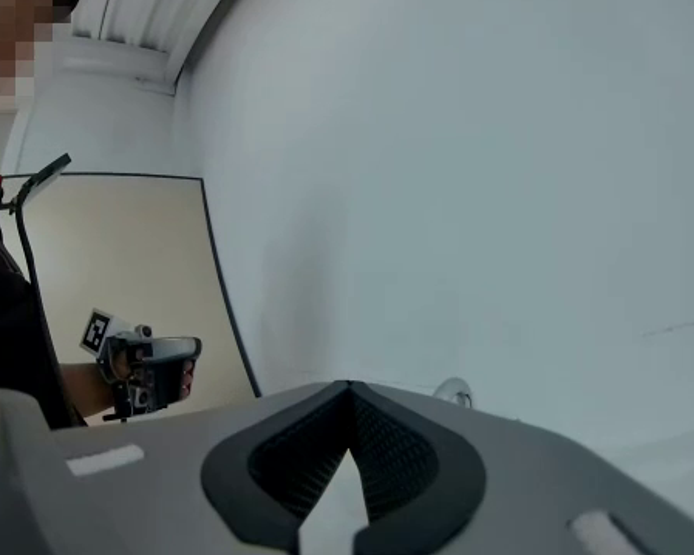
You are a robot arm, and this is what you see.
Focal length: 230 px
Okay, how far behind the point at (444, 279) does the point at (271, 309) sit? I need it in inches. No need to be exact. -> 13 inches
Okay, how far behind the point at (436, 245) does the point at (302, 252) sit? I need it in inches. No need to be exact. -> 8 inches
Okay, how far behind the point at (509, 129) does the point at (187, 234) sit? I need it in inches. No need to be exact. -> 24 inches
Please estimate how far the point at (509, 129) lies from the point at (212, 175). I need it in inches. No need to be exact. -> 42 inches
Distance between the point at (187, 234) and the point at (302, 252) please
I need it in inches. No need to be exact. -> 25 inches
